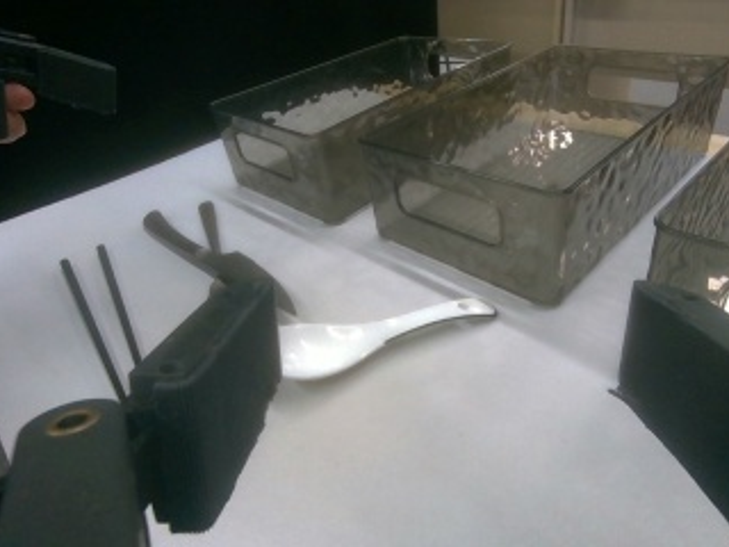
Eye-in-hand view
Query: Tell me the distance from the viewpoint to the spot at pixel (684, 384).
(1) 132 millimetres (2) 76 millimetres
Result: (2)
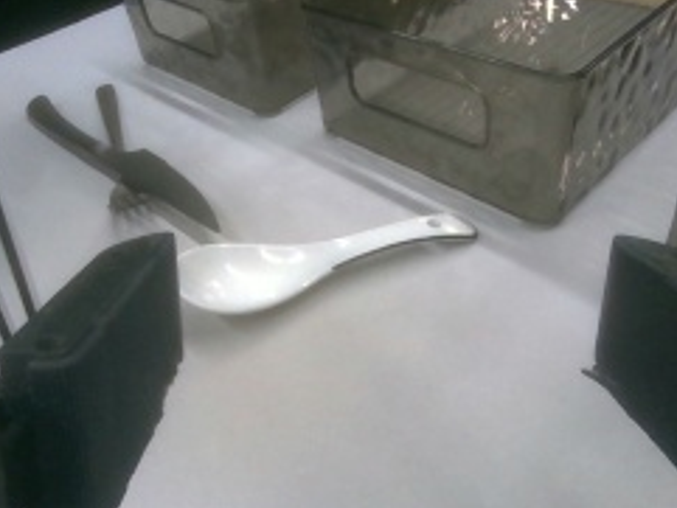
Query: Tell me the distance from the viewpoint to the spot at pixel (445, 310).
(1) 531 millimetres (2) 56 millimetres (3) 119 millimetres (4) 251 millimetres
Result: (4)
